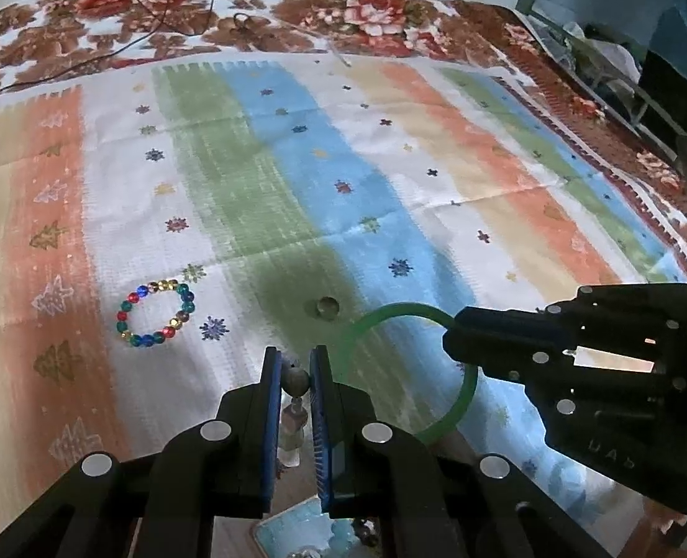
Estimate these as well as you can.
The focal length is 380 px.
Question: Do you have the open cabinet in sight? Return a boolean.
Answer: False

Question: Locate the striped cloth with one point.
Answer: x=227, y=180

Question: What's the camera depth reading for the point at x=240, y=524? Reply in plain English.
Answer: From the viewpoint of this photo, the point at x=240, y=524 is 20.8 cm away.

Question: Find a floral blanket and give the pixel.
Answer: x=164, y=19

